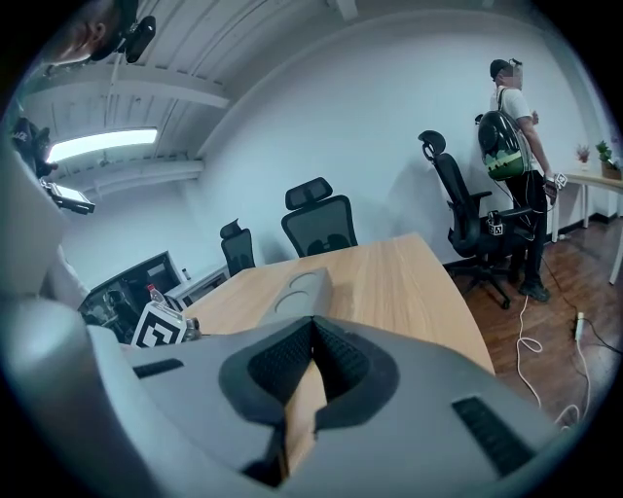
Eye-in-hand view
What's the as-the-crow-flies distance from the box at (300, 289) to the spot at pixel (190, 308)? 80.7 cm
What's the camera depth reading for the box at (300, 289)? 34.6 cm
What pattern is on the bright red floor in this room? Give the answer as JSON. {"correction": "The floor is not bright red; it is brown.", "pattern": "wood-look planks"}
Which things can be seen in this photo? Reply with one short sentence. There are office chairs, a wooden table, a person with a backpack, potted plants, white cables, a ceiling light and a grey gripper.
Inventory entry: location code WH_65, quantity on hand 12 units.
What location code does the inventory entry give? The location code is WH_65.
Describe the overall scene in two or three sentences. This is a wide, fisheye view of an office-like room with pale walls and a white ceiling, seen from just behind a grey gripper. Black office chairs stand around a light wooden table, and a person wearing a cap and a backpack stands on the right. Part of another person's head is visible at the top left.
